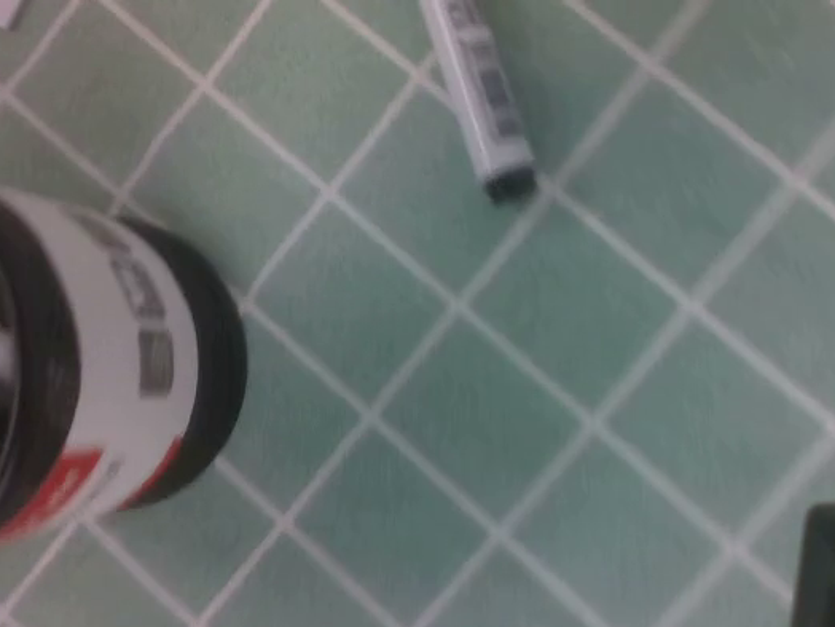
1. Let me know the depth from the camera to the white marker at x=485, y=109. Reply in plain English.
10.3 inches, roughly.
